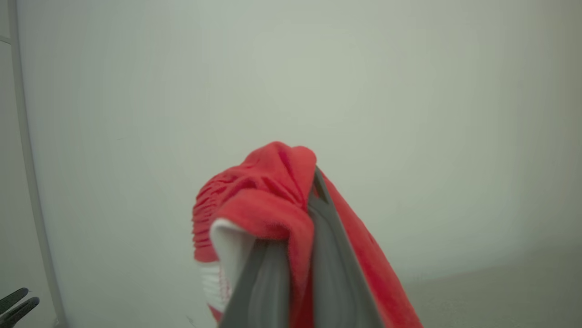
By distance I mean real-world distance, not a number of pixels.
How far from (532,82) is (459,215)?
53.8cm

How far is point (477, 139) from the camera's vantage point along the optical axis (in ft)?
2.52

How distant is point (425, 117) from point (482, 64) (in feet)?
0.88

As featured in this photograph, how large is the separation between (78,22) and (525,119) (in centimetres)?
161.3

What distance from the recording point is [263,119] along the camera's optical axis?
767mm

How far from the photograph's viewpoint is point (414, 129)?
30.19 inches

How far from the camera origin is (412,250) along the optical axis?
80.4 centimetres

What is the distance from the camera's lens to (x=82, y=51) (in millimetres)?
757

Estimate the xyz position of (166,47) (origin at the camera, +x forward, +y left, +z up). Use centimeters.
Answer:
(75.2, 41.7, 39.5)

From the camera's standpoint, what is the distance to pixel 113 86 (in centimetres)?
76.5

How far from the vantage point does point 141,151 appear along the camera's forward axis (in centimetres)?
77.9

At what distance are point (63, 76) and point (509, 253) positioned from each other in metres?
1.73

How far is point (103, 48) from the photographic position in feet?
2.48

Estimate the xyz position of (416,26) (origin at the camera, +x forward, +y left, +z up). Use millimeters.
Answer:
(732, -425, 457)

